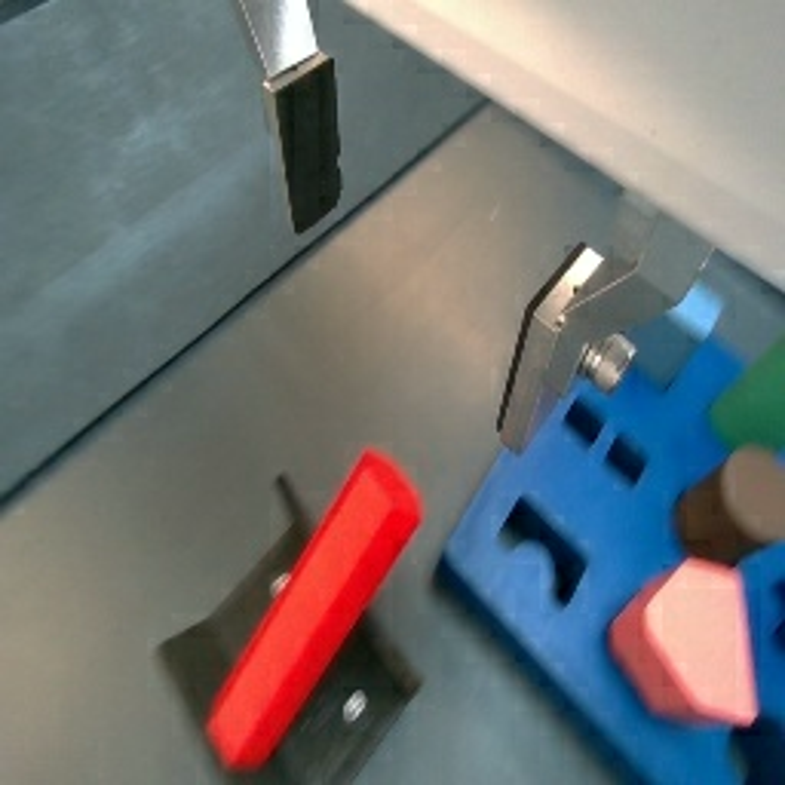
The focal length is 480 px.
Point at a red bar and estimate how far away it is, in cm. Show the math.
Location: (378, 510)
Endpoints: (277, 594), (345, 636)
Apparent size = √((345 − 277)² + (636 − 594)²) = 80 px
True size ≈ 4.0 cm
Distance from the camera = focal length × true size / apparent size = 480 × 4.0 / 80 = 24.0 cm
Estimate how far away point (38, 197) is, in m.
0.340
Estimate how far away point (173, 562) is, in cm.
33.8
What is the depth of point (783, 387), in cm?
27.6
